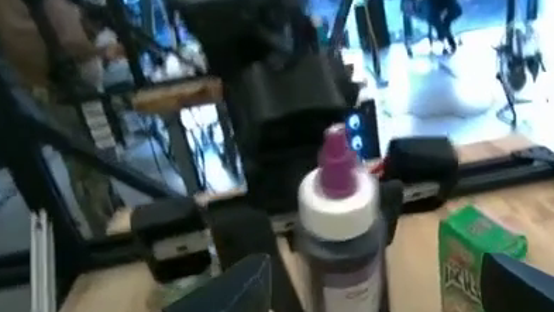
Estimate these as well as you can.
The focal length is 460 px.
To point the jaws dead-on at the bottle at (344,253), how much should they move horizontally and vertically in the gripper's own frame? Left: 0.010 m; down: 0.021 m.
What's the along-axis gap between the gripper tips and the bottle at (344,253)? 0.054 m.
